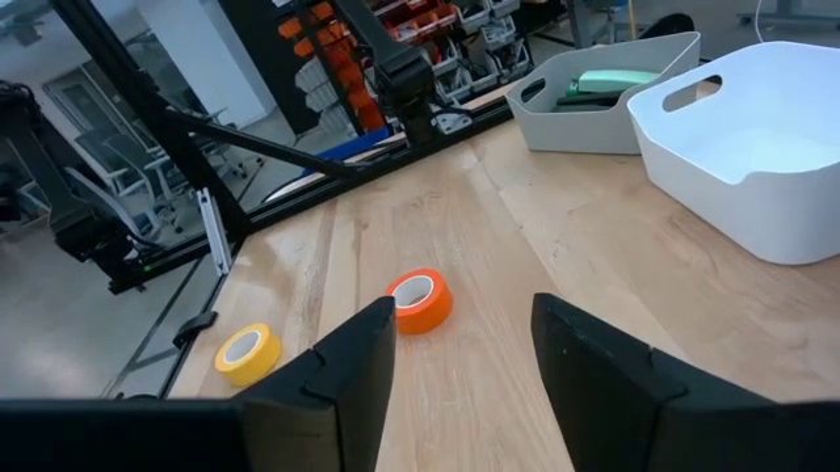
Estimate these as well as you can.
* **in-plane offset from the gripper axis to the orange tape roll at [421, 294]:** 10 millimeters to the left, then 137 millimeters down
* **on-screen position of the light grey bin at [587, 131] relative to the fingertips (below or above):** above
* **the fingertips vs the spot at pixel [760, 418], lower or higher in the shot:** higher
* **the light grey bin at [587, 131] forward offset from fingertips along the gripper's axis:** 397 millimeters
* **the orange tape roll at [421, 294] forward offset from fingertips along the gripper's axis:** 262 millimeters
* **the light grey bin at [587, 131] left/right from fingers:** 179 millimeters to the right
